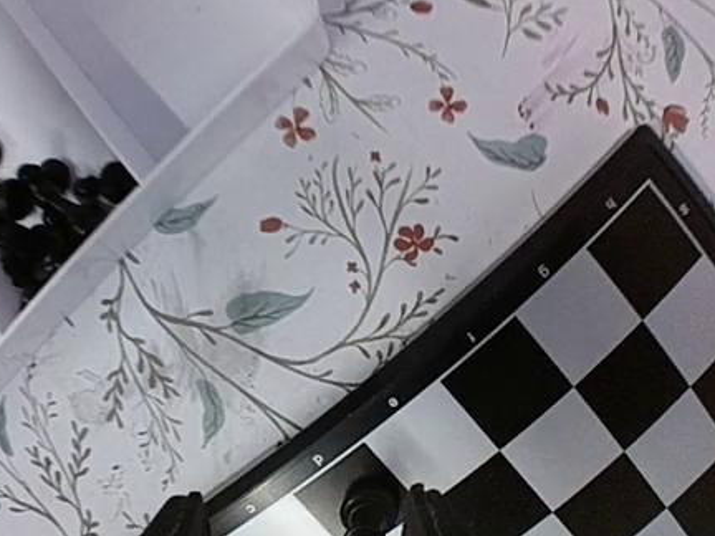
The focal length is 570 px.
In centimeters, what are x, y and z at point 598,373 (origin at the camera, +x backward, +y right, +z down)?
(-17.3, 7.9, 3.5)

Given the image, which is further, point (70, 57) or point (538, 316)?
point (70, 57)

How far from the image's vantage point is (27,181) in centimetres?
18.2

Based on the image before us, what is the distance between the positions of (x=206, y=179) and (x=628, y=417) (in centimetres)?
17.1

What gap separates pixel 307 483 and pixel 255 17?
16.9 cm

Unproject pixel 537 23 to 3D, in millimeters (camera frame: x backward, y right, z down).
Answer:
(-187, 68, -88)

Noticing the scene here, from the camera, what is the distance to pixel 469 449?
177 mm

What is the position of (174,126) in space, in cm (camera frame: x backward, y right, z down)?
(-19.8, -6.8, -5.2)

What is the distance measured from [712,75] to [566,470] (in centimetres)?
15.5

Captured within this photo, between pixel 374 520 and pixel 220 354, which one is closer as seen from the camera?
pixel 374 520

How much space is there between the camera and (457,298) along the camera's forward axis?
194mm

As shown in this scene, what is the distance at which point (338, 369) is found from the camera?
0.197 m

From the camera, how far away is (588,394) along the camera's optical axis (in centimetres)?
17.3

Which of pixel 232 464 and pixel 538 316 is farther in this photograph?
pixel 232 464

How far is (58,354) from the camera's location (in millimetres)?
206

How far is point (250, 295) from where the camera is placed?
19.9cm

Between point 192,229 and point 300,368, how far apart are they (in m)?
0.064

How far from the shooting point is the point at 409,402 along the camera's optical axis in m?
0.178

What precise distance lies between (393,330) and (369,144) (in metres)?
0.065

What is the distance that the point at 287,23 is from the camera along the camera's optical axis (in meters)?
0.194

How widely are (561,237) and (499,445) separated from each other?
2.75 inches
